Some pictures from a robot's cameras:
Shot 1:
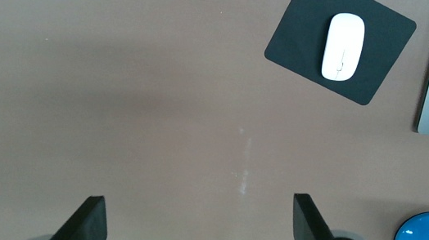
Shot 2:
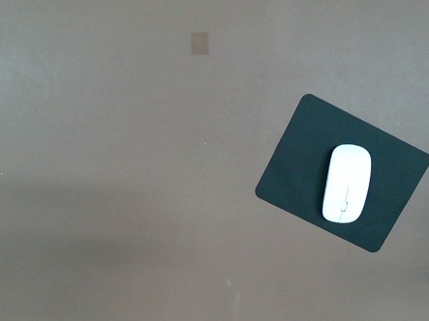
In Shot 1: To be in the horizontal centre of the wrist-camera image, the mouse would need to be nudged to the left.
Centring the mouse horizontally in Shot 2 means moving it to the left.
